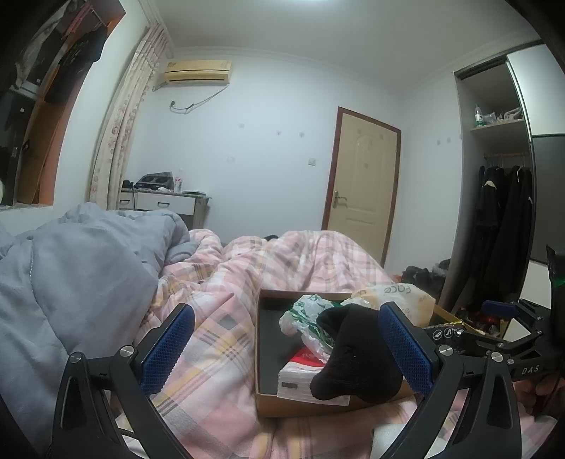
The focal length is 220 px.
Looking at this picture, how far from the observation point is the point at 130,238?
0.250 meters

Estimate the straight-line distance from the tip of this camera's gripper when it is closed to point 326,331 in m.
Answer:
0.073

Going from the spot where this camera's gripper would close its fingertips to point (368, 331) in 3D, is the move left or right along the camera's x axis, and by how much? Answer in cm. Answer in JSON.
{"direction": "right", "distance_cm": 5.1}

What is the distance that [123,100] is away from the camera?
1.144m

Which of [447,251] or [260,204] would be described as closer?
[447,251]

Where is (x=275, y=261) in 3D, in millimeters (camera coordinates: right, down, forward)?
(-22, 47, 482)

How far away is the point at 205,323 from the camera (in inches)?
6.93

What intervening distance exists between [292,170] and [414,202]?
1383mm

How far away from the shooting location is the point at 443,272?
111.2 centimetres

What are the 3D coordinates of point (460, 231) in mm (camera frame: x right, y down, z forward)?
(1016, -51, 961)

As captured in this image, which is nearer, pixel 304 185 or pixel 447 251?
pixel 447 251

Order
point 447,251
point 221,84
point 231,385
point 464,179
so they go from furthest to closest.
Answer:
point 221,84
point 447,251
point 464,179
point 231,385

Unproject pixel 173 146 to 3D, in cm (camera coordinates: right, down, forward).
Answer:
(-118.1, -98.1, 191.7)

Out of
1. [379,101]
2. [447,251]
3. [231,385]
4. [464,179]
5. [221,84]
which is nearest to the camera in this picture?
[231,385]

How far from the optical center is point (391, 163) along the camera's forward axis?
7.583 ft

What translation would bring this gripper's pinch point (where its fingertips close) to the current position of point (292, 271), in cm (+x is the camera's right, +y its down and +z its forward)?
(1.7, 4.0, 38.5)

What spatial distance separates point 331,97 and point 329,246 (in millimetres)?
2180

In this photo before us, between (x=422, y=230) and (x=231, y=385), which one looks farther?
(x=422, y=230)

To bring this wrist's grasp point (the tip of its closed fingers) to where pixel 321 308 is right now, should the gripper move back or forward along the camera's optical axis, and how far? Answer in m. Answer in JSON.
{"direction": "forward", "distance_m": 0.090}

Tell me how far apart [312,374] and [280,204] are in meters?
2.130

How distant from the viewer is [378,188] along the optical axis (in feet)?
7.659

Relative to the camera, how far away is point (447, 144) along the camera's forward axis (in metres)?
1.553

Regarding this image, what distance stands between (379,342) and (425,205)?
7.556 ft

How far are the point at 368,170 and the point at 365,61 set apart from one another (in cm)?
141.5

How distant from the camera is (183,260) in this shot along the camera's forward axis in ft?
1.426

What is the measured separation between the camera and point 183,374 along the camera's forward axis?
0.123 meters

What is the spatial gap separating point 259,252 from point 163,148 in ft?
7.029
